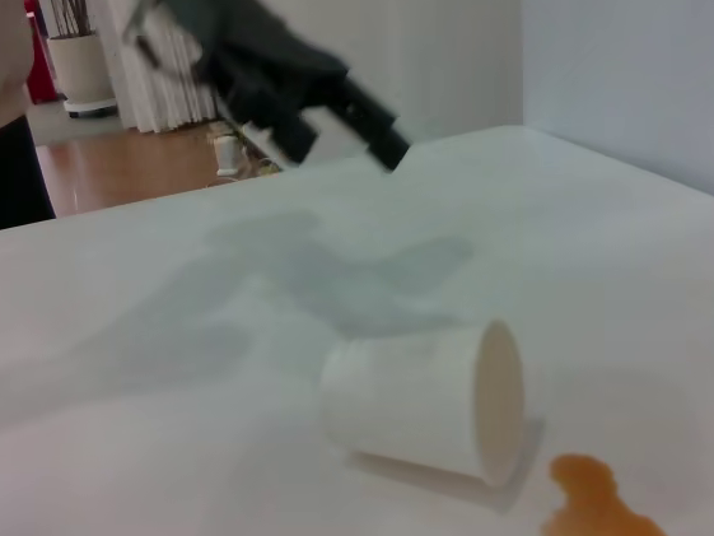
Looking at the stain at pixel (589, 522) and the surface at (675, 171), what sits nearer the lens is the stain at pixel (589, 522).
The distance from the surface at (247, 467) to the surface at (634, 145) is 48.1 cm.
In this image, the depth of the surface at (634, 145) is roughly 69.3 cm.
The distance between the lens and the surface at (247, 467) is 38.3 cm.
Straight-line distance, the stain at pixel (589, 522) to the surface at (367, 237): 34.1 cm.
